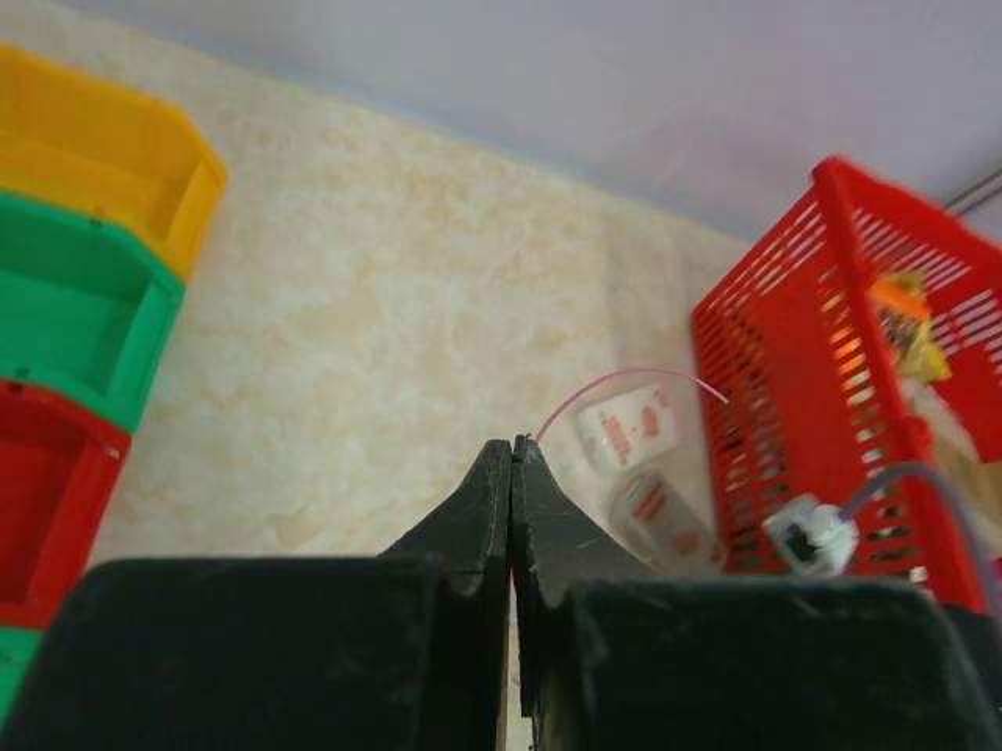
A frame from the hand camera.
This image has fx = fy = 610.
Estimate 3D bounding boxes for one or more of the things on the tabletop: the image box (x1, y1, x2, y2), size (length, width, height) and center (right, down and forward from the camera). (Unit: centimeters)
1. white small box: [575, 383, 679, 474]; [10.7, 6.8, 2.9]; [12.5, 5.6, 61.0] cm

